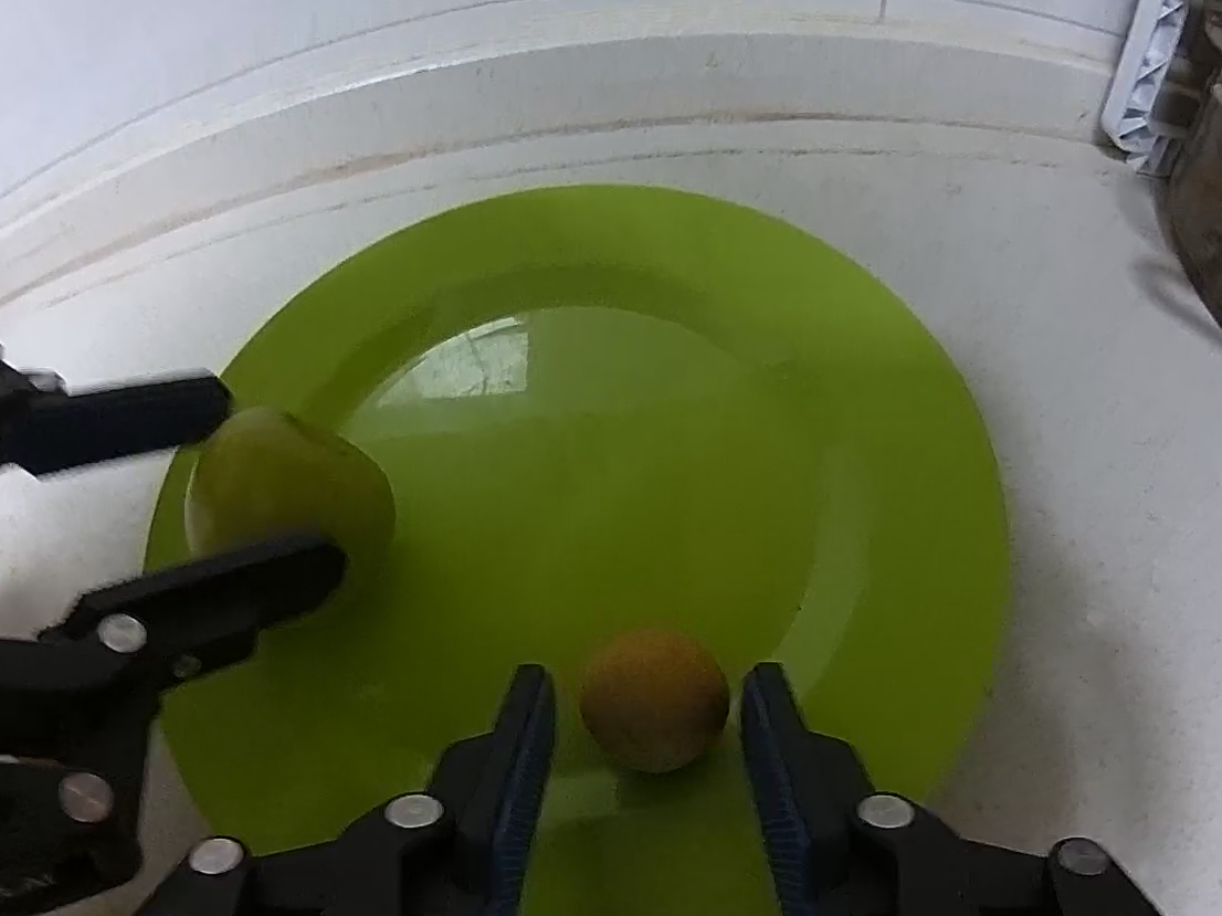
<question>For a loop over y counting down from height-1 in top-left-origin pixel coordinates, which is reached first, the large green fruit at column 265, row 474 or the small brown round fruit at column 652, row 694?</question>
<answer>The small brown round fruit</answer>
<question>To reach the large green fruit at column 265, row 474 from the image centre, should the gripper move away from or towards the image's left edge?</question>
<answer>Towards</answer>
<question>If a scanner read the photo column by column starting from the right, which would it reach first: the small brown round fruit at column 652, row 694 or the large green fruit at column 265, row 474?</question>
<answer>The small brown round fruit</answer>
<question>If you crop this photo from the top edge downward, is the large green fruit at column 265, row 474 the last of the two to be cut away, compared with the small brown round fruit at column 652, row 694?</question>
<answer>No</answer>
